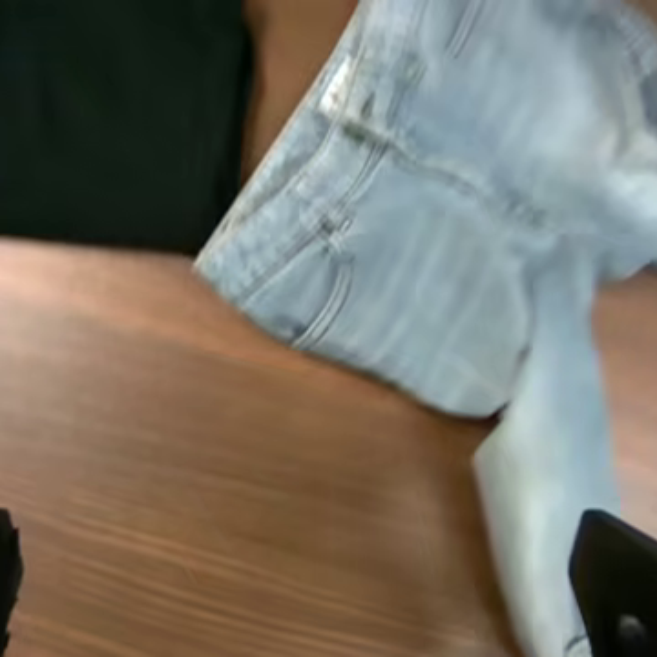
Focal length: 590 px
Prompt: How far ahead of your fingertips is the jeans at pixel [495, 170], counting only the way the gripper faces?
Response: 414 millimetres

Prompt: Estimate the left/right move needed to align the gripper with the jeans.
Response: right by 157 millimetres

